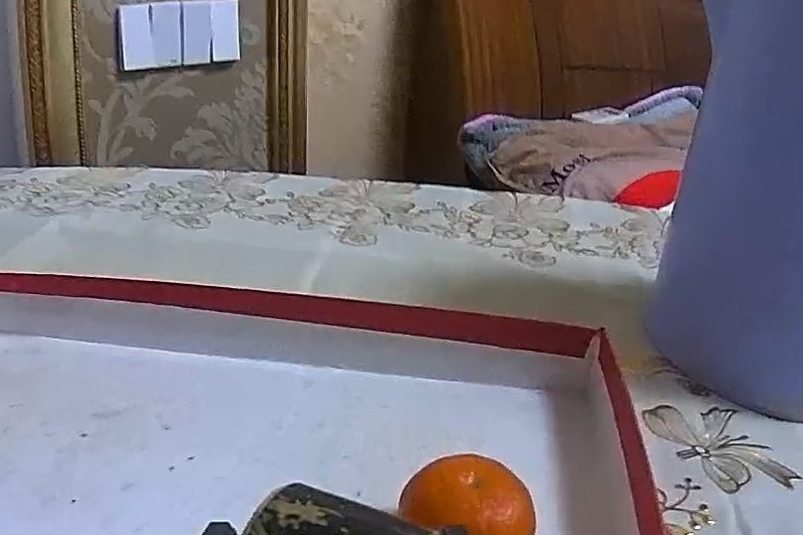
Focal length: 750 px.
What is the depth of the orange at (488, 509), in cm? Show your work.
Physical size ≈ 4.3 cm
Opposite edges: (416, 472), (534, 533)
Size in pixels = √((534 − 416)² + (533 − 472)²) = 133 px
Depth = focal length × physical size ÷ size in pixels = 750 × 4.3 ÷ 133 = 24.2 cm
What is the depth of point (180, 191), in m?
0.595
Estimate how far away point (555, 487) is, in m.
0.278
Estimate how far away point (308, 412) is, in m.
0.319
